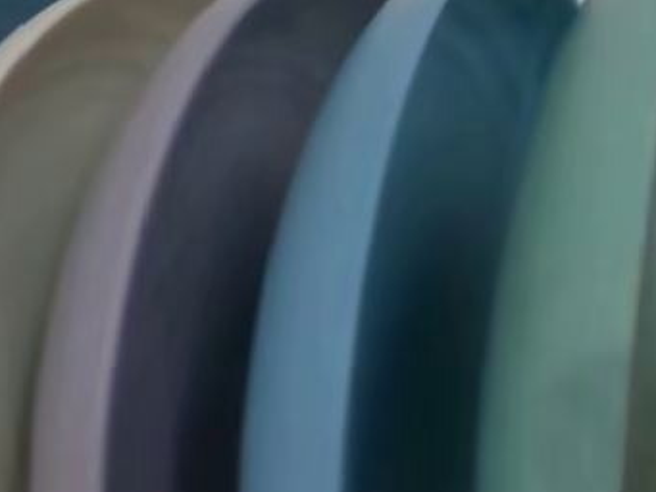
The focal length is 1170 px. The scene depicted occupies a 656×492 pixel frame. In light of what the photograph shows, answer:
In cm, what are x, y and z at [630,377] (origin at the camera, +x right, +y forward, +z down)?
(3.9, 15.0, 1.7)

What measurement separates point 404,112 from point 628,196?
3.5 centimetres

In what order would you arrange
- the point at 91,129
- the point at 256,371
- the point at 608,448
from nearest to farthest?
the point at 608,448 → the point at 256,371 → the point at 91,129

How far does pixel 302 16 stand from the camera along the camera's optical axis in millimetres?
235

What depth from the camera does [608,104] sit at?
0.166m

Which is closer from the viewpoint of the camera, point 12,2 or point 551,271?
point 551,271

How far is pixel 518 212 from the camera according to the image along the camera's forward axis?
17.2 cm

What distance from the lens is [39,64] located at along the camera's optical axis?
0.223 meters

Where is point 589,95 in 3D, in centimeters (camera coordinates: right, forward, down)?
(3.8, 17.0, -2.2)

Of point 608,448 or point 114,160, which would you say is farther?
point 114,160

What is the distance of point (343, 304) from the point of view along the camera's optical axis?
163mm

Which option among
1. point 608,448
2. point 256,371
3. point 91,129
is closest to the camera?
point 608,448

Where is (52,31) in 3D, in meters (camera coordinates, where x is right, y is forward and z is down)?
(-0.051, 0.226, -0.040)

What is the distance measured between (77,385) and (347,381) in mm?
42

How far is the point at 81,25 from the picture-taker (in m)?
0.233

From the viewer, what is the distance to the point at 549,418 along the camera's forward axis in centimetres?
15.6

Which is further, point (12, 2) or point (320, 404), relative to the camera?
point (12, 2)

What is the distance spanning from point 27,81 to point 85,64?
17 millimetres

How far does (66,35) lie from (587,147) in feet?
0.364

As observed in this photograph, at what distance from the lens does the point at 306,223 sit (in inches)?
6.79

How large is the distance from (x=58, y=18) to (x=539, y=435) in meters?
0.127

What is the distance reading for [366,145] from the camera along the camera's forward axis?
0.557ft

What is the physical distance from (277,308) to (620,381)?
0.051 metres
